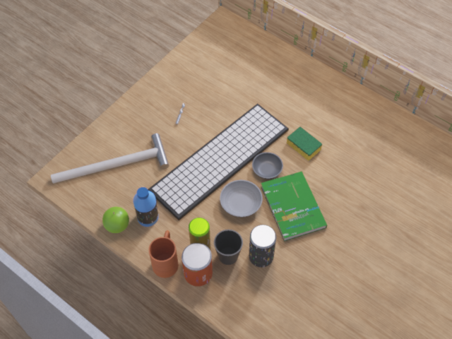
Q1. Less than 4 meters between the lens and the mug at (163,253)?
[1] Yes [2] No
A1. 1

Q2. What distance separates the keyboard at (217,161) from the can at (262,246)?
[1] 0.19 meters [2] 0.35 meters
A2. 2

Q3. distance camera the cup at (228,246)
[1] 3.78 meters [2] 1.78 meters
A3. 2

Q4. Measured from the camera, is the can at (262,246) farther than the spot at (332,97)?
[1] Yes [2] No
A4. 2

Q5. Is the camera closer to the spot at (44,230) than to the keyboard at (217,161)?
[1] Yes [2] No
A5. 2

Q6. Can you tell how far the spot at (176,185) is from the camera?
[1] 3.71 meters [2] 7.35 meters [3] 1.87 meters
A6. 3

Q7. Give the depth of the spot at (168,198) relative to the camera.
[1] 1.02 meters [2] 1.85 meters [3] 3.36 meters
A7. 2

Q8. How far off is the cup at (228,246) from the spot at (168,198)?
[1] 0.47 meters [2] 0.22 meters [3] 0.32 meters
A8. 2

